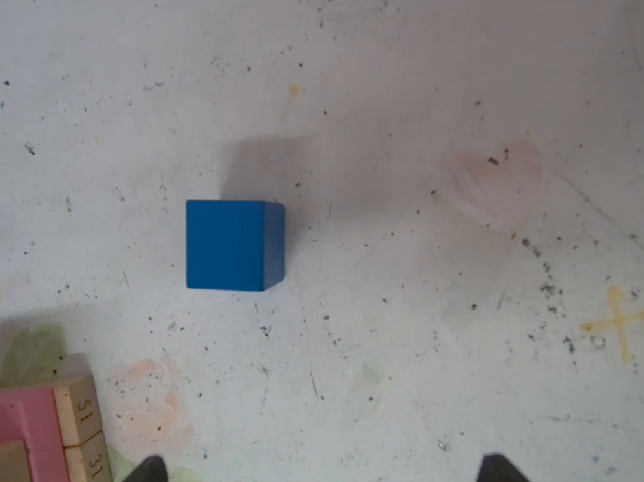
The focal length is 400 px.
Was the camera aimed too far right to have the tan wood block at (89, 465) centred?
Yes.

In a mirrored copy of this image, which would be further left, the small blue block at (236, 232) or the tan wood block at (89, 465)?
The small blue block.

